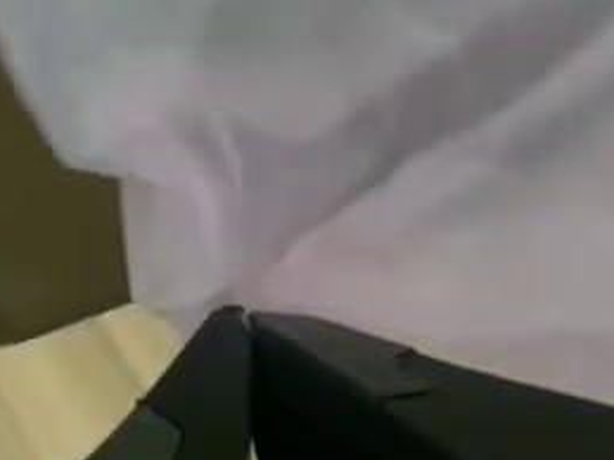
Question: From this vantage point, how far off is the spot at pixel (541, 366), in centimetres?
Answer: 27.1 cm

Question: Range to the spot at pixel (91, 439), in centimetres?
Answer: 40.5 cm

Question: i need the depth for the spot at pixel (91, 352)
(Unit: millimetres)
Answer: 404 mm

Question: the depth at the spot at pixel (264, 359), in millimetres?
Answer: 92 mm

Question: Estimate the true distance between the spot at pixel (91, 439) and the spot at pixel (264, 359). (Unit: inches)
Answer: 13.6 in

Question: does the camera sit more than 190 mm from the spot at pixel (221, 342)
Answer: no

